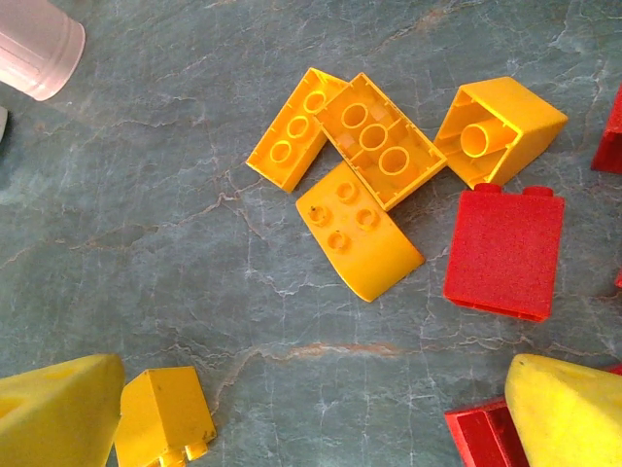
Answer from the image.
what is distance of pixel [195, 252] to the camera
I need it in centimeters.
I'd estimate 23.0cm.
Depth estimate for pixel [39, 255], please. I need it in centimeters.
Maybe 31.1cm.
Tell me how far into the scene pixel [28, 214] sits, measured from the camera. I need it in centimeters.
That's 33.7cm.
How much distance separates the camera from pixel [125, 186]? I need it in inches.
Pixel [125, 186] sits about 11.0in away.
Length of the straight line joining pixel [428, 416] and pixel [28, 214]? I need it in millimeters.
Close to 366mm.
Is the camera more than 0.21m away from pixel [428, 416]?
No
